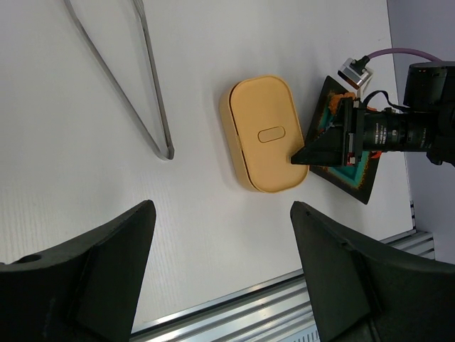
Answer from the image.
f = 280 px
approach-axis distance from fingertips to the lid ... 29 cm
